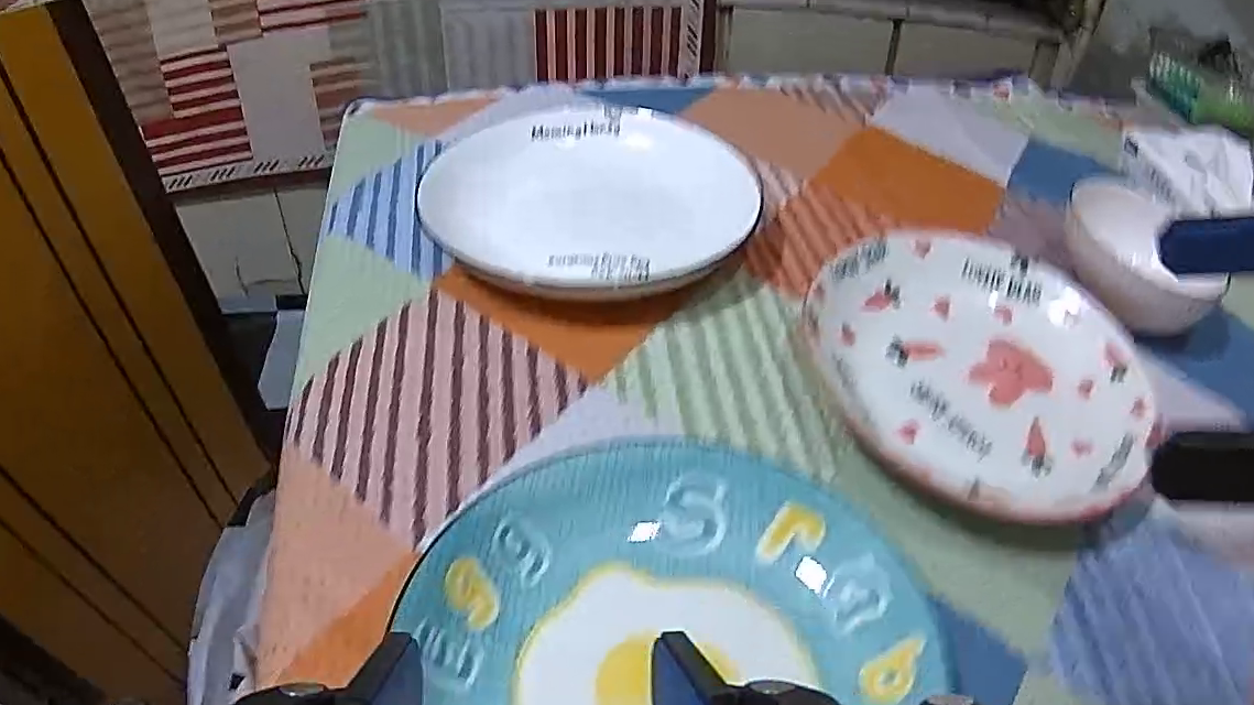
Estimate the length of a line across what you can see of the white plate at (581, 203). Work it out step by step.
Actual size ≈ 19.8 cm
Edge pixels: (419, 190), (758, 215)
Size in pixels = √((758 - 419)² + (215 - 190)²) = 340 px
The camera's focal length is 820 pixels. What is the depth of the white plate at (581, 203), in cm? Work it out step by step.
Depth = focal length × actual size / size in pixels = 820 × 19.8 / 340 = 47.8 cm
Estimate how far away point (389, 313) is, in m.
0.442
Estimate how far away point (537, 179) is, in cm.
51.0
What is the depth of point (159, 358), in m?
0.585
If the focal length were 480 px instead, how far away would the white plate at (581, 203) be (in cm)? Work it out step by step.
Depth = focal length × actual size / size in pixels = 480 × 19.8 / 340 = 28.0 cm
